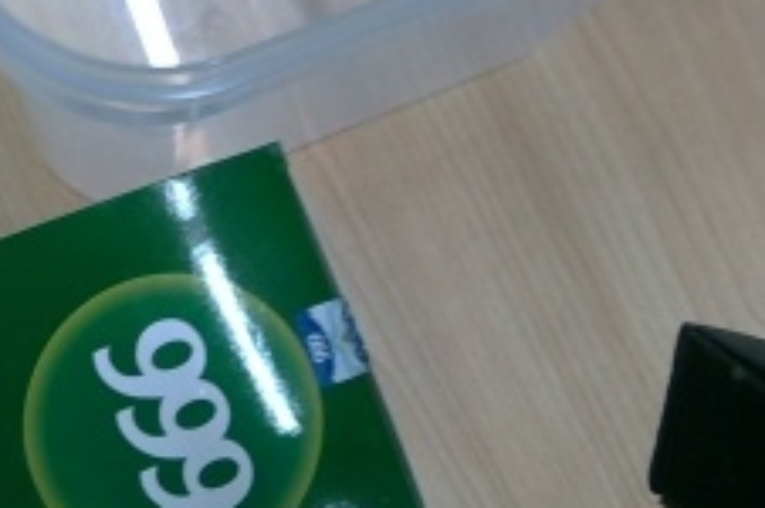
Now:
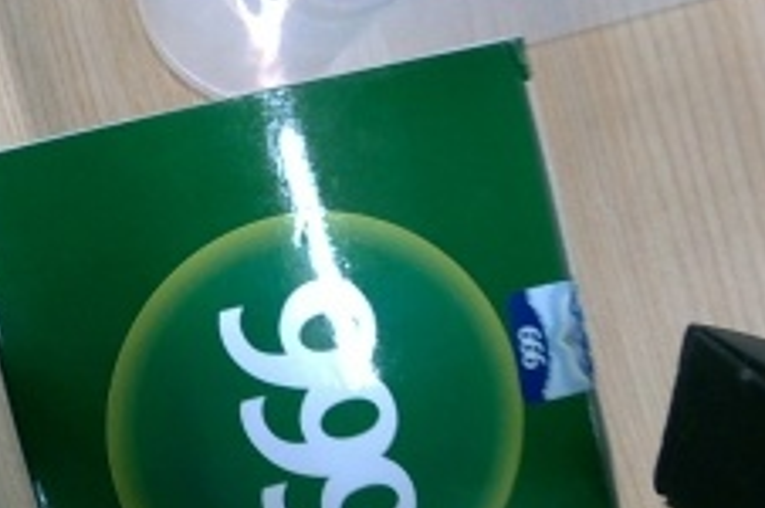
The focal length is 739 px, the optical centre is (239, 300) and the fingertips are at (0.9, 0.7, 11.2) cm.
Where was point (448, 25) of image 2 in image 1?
[276, 121]
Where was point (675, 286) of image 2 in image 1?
[495, 297]
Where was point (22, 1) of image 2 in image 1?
out of view
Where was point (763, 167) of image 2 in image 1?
[547, 197]
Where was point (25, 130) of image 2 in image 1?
out of view
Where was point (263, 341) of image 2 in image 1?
[126, 368]
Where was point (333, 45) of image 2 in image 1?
[169, 153]
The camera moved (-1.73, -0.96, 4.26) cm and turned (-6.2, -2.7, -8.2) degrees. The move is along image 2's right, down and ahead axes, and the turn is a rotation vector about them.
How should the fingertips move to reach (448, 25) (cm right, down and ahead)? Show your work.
Same point in image 1: (276, 121)
Lens distortion: small
With the camera's turn undone = (276, 121) rotated by (6.2, 2.7, 8.2) degrees = (345, 43)
Shift in x = 345 − 448 = -103 px
Pixels from centre = 345 − 239 = 106 px
Depth = (focal length × move right − pixels from centre × move ahead) / shift = (739 × (-1.73) − 106 × 4.26) / (-103) = (-1278.47 − 451.56) / (-103) = -1730.03 / (-103) = 16.8 cm
Right of the camera = (x − centre x) × depth / focal length = (448 − 239) × 16.8 / 739 = 4.8 cm
Down from the camera = (y − centre y) × depth / focal length = (25 − 300) × 16.8 / 739 = -6.3 cm
Offset = (right, down, depth) − fingertips = (4.8, -6.3, 16.8) − (0.9, 0.7, 11.2) = (3.9, -7.0, 5.6) cm
If I closed now, would that point be between the fingertips? no
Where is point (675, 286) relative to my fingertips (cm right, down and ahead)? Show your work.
Same point in image 1: (495, 297)
Lens distortion: small
With the camera's turn undone = (495, 297) rotated by (6.2, 2.7, 8.2) degrees = (539, 256)
Shift in x = 539 − 675 = -136 px
Pixels from centre = 539 − 239 = 300 px
Depth = (focal length × move right − pixels from centre × move ahead) / shift = (739 × (-1.73) − 300 × 4.26) / (-136) = (-1278.47 − 1278) / (-136) = -2556.47 / (-136) = 18.8 cm
Right of the camera = (x − centre x) × depth / focal length = (675 − 239) × 18.8 / 739 = 11.1 cm
Down from the camera = (y − centre y) × depth / focal length = (286 − 300) × 18.8 / 739 = -0.4 cm
Offset = (right, down, depth) − fingertips = (11.1, -0.4, 18.8) − (0.9, 0.7, 11.2) = (10.2, -1.1, 7.6) cm
If I closed now, would that point be between the fingertips? no
